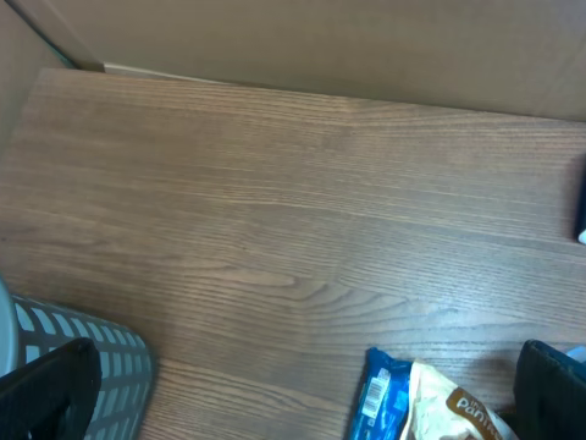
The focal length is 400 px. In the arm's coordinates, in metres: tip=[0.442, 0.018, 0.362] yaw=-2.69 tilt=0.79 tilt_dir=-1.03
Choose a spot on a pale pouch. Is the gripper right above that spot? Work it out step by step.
Pale pouch: at (449, 416)
Spot straight below the gripper: (332, 357)
Gap right in the picture ≈ 0.115 m
Gap up in the picture ≈ -0.055 m
Picture right, in the arm's axes = (cos(yaw), sin(yaw)) = (cos(-2.69), sin(-2.69)) = (-0.900, -0.436)
Picture up, in the arm's axes = (-sin(yaw), cos(yaw)) = (0.436, -0.900)
Move = gap right × picture right + gap up × picture up = 0.115 × (-0.900, -0.436) + (-0.055) × (0.436, -0.900) = (-0.127, -0.001) m
Target = tip + move = (0.442, 0.018) + (-0.127, -0.001) = (0.315, 0.017) m
Distance to move = √((-0.127)² + (-0.001)²) = 0.127 m
Lined up (within 0.02 m)? 0.127 ≥ 0.02, so no
